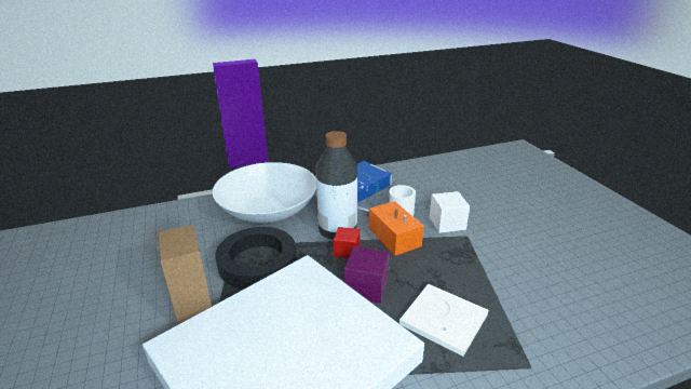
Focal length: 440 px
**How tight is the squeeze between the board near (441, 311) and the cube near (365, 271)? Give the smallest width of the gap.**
Approximately 4 centimetres

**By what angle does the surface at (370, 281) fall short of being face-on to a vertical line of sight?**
Approximately 90°

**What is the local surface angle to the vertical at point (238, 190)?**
Approximately 46°

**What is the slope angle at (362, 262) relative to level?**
Approximately 0°

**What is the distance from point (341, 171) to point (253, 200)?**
Approximately 23 centimetres

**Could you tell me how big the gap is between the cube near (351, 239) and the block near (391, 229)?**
Approximately 4 centimetres

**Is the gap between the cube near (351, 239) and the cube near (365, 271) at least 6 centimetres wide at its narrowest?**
No

